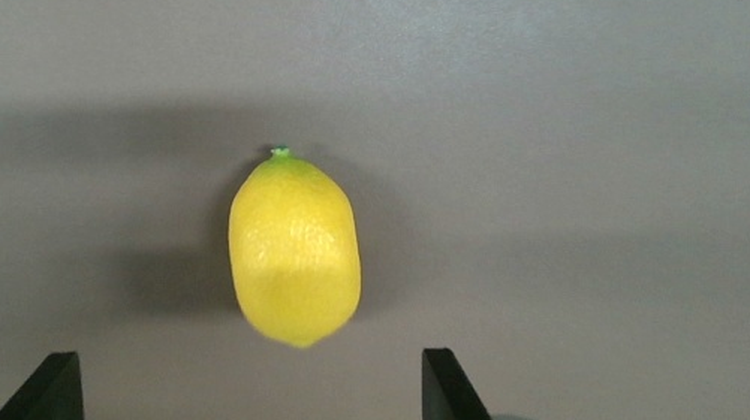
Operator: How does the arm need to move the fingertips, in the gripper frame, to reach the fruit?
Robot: Right by 0.013 meters, up by 0.005 meters and forward by 0.084 meters
